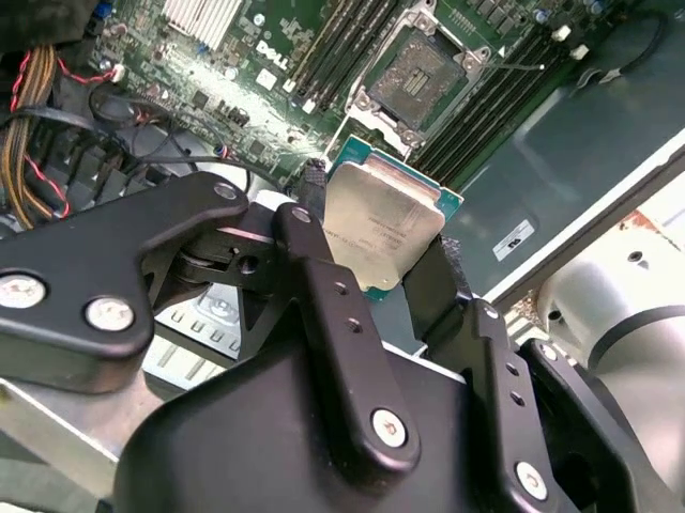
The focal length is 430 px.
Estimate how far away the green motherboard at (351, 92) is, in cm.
34.3
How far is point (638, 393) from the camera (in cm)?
31.9
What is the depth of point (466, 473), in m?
0.071
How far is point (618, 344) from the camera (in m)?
0.358
